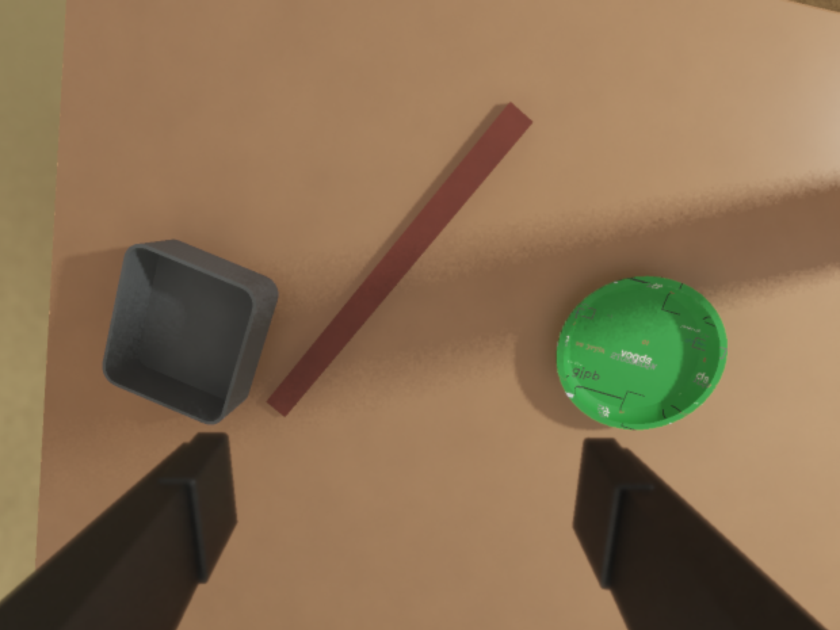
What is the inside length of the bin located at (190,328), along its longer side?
Around 4.5 in
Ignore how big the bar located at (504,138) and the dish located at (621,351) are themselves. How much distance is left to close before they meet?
Around 4.3 in
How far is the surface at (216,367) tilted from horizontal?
Around 0°
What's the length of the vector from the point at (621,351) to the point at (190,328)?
Around 13.5 in
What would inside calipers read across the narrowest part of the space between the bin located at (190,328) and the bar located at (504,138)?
Around 0.7 in
